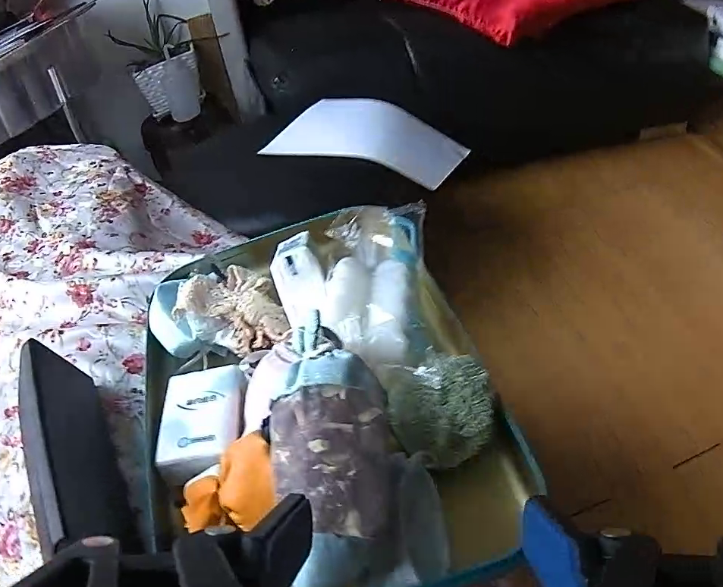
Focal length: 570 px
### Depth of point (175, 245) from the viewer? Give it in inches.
22.4 in.

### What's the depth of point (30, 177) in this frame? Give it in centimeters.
Close to 63.2 cm.

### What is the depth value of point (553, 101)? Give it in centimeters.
About 100.9 cm from the camera.

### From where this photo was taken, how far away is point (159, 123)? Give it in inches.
I'd estimate 42.2 in.

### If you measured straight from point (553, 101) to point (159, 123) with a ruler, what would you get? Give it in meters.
Just about 0.774 m.

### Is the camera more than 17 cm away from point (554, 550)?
no

